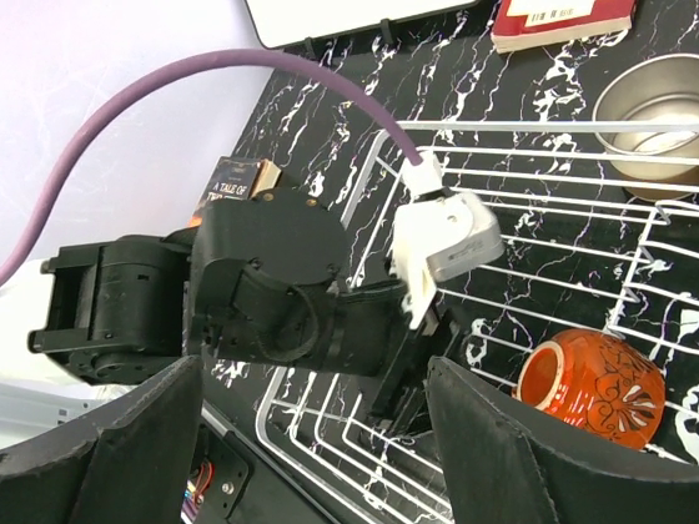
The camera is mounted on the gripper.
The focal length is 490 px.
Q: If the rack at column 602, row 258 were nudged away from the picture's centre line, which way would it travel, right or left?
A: right
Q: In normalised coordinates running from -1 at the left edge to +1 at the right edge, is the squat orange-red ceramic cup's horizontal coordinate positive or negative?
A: positive
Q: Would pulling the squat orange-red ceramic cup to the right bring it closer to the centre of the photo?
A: no
